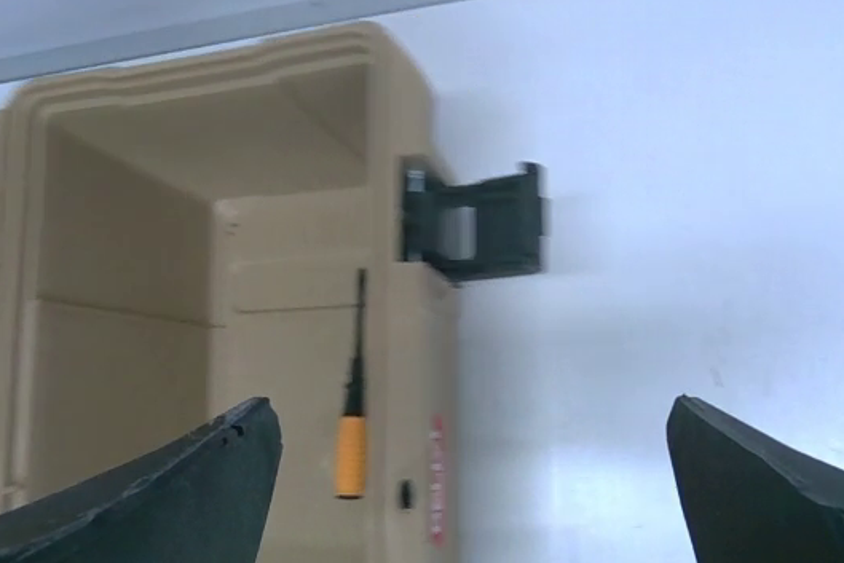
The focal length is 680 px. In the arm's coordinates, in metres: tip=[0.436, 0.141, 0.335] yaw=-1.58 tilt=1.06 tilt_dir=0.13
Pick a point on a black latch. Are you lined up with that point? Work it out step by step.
Black latch: at (473, 227)
Going straight down, the gripper lands at: (596, 425)
Offset right in the picture: about -0.047 m
Offset up in the picture: about 0.097 m
Picture right, in the arm's axes = (cos(yaw), sin(yaw)) = (cos(-1.58), sin(-1.58)) = (-0.009, -1.000)
Picture up, in the arm's axes = (-sin(yaw), cos(yaw)) = (1.000, -0.009)
Move = offset right * picture right + offset up * picture up = -0.047 * (-0.009, -1.000) + 0.097 * (1.000, -0.009) = (0.097, 0.046) m
Goal = tip + move = (0.436, 0.141) + (0.097, 0.046) = (0.533, 0.187) m
Distance to move = sqrt(0.097^2 + 0.046^2) = 0.107 m
Lined up (within 0.02 m)? 0.107 >= 0.02, so no
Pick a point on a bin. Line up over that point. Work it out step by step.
Bin: at (83, 276)
Going straight down, the gripper lands at: (596, 425)
Offset right in the picture: about -0.285 m
Offset up in the picture: about 0.087 m
Picture right, in the arm's axes = (cos(yaw), sin(yaw)) = (cos(-1.58), sin(-1.58)) = (-0.009, -1.000)
Picture up, in the arm's axes = (-sin(yaw), cos(yaw)) = (1.000, -0.009)
Move = offset right * picture right + offset up * picture up = -0.285 * (-0.009, -1.000) + 0.087 * (1.000, -0.009) = (0.090, 0.284) m
Goal = tip + move = (0.436, 0.141) + (0.090, 0.284) = (0.526, 0.425) m
Distance to move = sqrt(0.090^2 + 0.284^2) = 0.298 m
Already lined up (within 0.02 m)? 0.298 >= 0.02, so no
